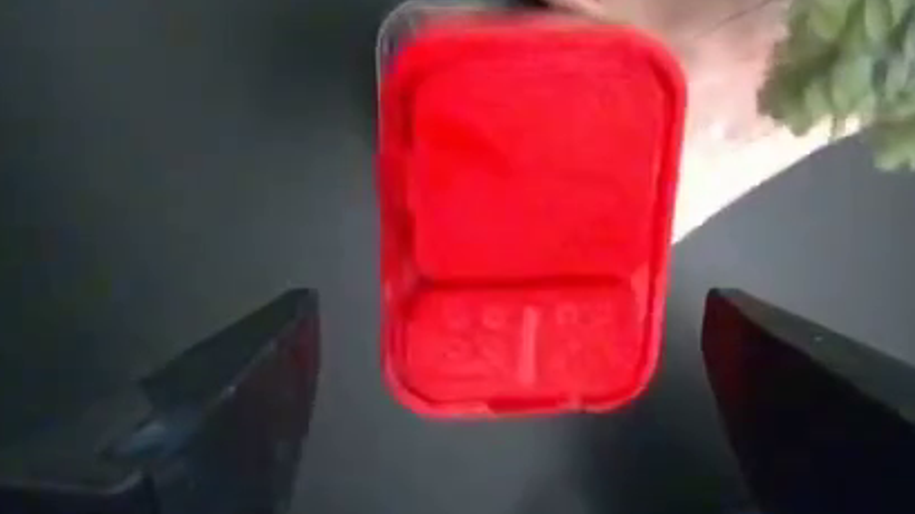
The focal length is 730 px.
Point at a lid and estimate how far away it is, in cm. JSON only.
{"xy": [533, 106], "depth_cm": 10.6}
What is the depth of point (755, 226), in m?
0.211
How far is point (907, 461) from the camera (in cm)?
7.1
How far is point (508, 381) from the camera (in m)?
0.121
